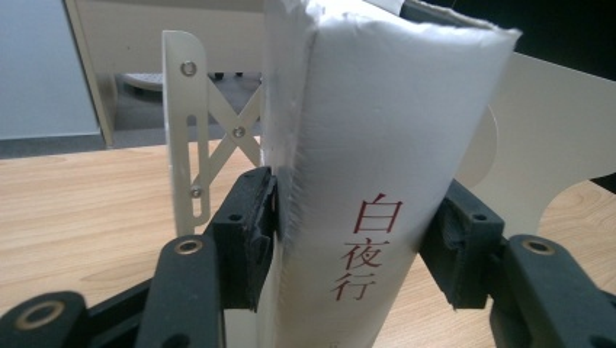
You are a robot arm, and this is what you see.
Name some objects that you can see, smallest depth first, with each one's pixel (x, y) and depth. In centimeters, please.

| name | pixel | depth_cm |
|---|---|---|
| beige metal bookend | [189, 94] | 20.5 |
| beige metal bookend | [555, 126] | 27.1 |

